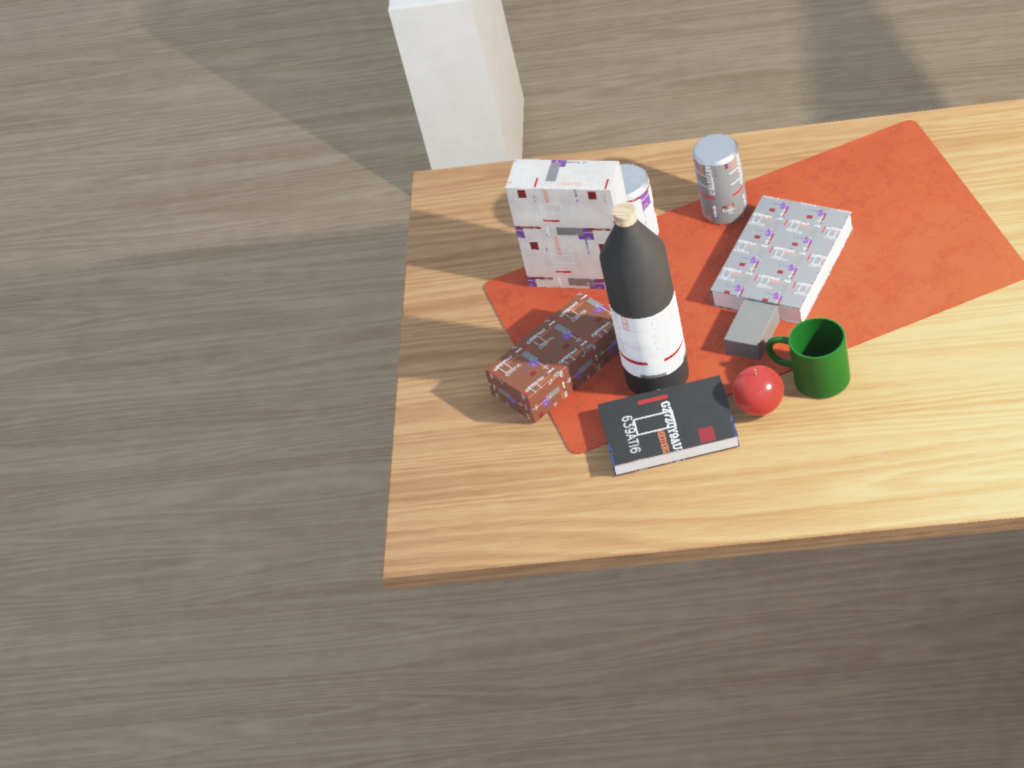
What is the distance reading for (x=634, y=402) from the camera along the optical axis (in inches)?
136.92

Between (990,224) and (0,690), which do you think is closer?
(990,224)

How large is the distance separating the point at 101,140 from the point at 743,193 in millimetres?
2179

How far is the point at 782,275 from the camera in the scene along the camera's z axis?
11.734 ft

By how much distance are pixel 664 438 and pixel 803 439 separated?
183 millimetres

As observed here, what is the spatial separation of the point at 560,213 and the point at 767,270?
299mm

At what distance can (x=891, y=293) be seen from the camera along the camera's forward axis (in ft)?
11.68

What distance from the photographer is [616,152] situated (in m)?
3.87

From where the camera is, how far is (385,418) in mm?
4780

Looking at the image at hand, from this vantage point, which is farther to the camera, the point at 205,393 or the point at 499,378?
the point at 205,393

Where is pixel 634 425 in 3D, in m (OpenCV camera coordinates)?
(0.164, 0.055, 3.449)

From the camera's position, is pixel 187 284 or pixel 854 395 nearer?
pixel 854 395

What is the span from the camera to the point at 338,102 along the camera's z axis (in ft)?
17.83

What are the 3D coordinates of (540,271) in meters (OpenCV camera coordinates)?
(0.040, -0.160, 3.668)

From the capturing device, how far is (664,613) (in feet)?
14.28

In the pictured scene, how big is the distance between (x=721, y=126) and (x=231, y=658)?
4.973 feet

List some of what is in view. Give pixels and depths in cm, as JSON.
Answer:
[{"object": "can", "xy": [720, 179], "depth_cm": 364.5}, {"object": "mug", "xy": [816, 357], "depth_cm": 339.6}]

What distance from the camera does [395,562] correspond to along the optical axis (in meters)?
3.39
